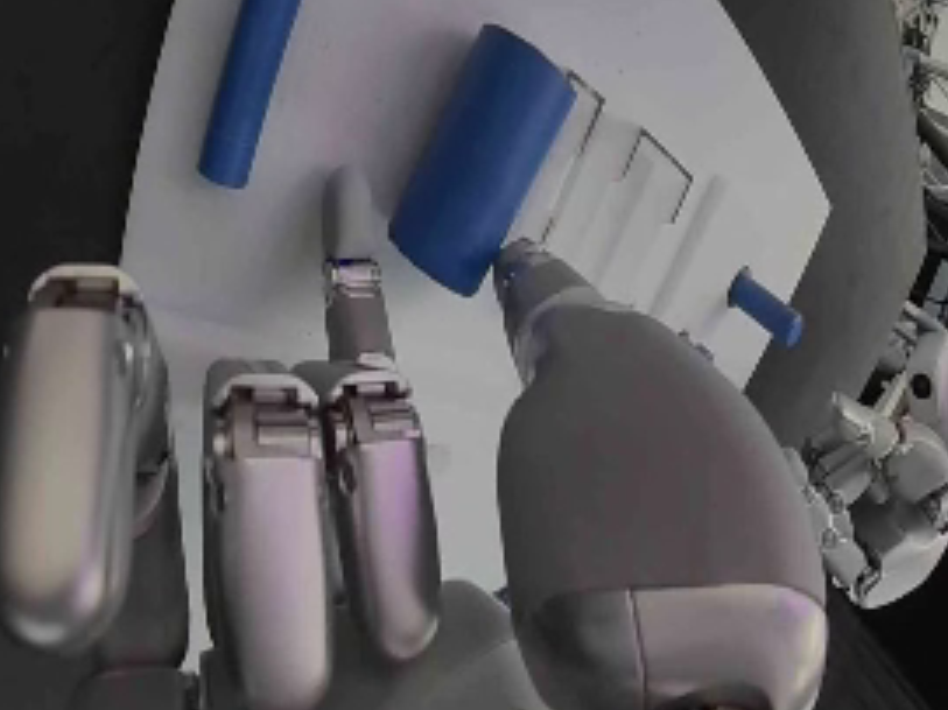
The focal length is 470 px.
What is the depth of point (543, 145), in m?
0.13
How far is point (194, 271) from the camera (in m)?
0.13
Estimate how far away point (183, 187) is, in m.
0.12
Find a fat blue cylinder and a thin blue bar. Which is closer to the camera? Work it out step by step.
Fat blue cylinder: pixel (477, 159), depth ≈ 12.5 cm
Thin blue bar: pixel (253, 64), depth ≈ 10.3 cm
Compare the depths: 10.3 < 12.5
Answer: thin blue bar
